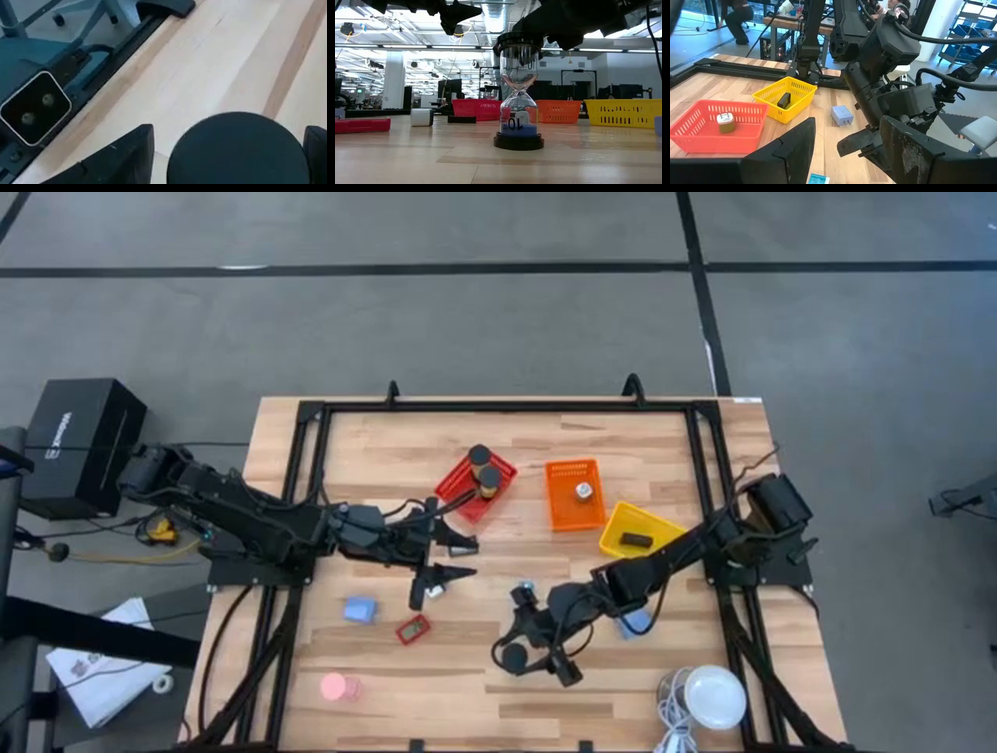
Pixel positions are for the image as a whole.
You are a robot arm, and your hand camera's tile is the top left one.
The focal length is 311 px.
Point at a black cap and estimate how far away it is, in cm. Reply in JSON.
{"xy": [239, 181], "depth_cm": 9.0}
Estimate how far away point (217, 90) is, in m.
0.249
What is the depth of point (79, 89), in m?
0.256
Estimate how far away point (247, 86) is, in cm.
24.9
